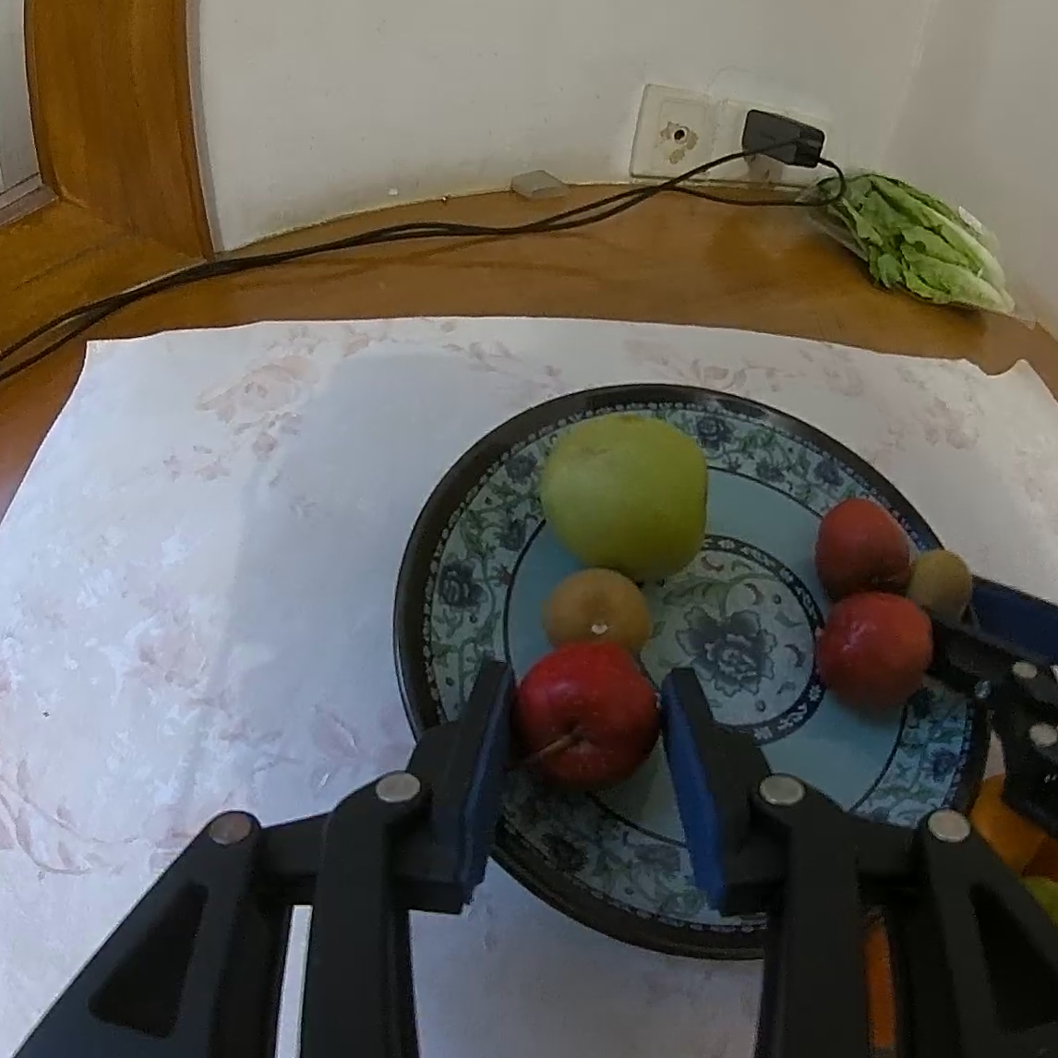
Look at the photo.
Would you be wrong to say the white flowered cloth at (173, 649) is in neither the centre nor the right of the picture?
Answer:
No
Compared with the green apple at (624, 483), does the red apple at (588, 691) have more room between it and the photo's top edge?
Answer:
Yes
